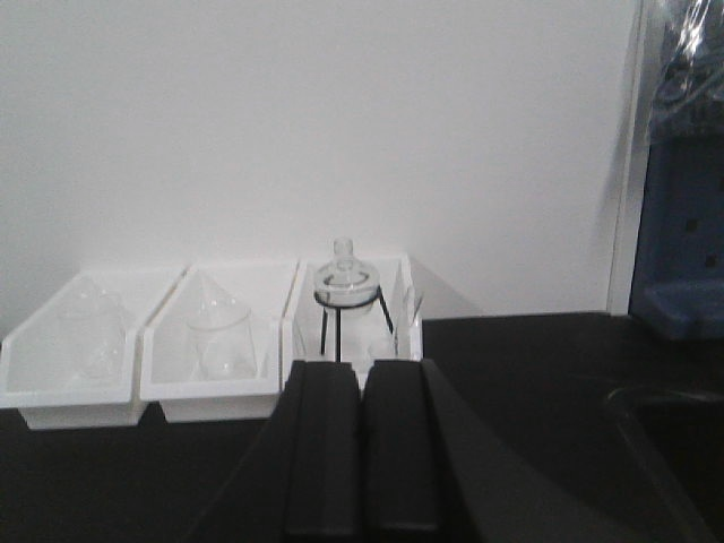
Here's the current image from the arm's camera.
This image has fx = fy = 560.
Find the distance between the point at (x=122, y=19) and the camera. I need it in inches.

around 26.9in

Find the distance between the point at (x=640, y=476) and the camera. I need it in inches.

around 21.5in

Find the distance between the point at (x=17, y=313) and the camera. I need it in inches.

around 33.0in

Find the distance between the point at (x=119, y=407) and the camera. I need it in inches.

around 25.2in

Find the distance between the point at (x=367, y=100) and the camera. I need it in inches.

around 28.2in

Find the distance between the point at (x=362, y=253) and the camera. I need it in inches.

around 31.5in

